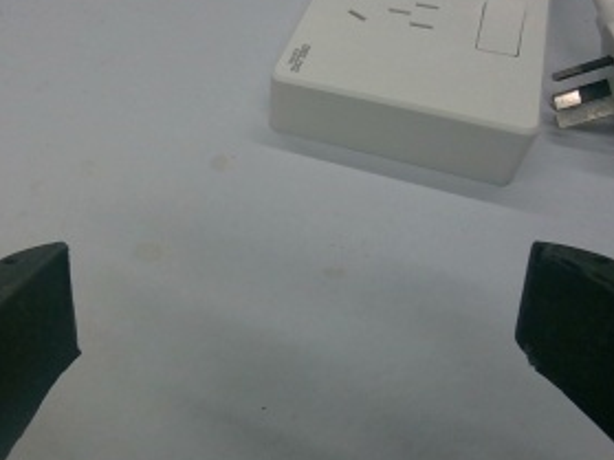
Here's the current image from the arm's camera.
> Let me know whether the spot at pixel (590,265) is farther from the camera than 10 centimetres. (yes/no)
no
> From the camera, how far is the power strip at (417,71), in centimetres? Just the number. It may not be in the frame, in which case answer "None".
16.3
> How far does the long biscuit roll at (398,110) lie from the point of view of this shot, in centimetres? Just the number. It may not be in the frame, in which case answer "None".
None
